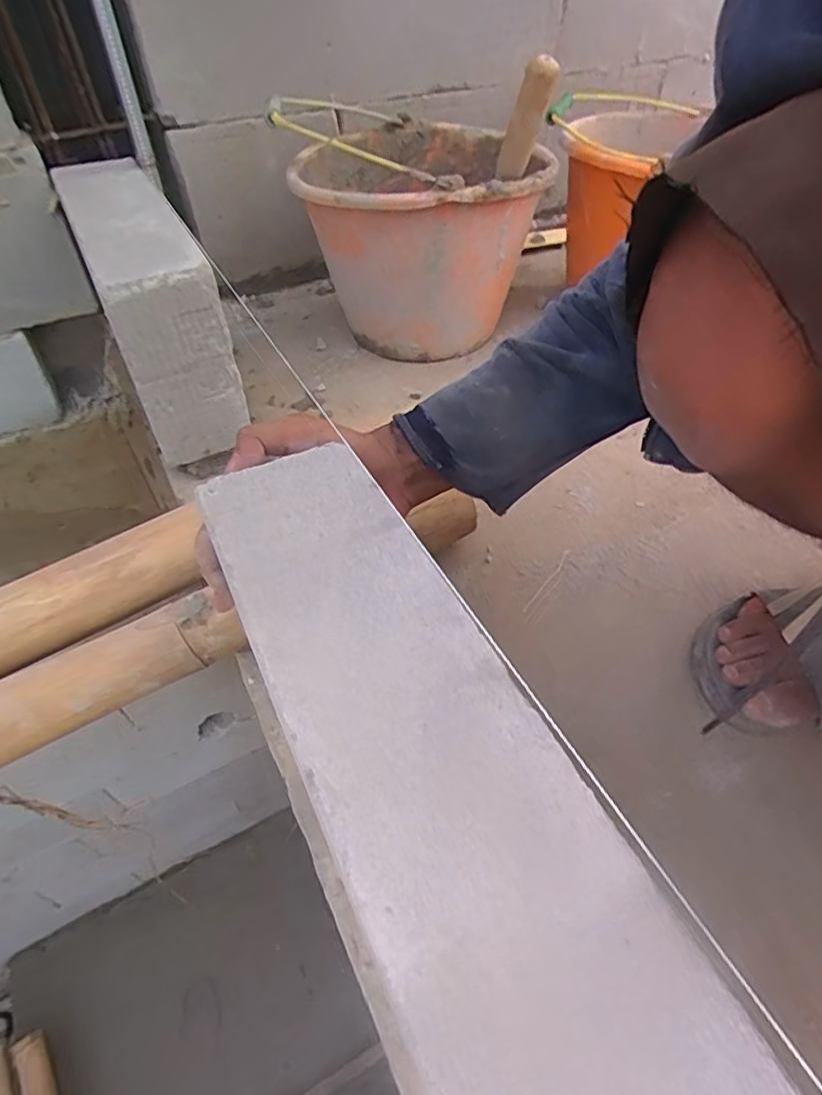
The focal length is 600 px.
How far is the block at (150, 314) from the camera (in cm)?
69.5
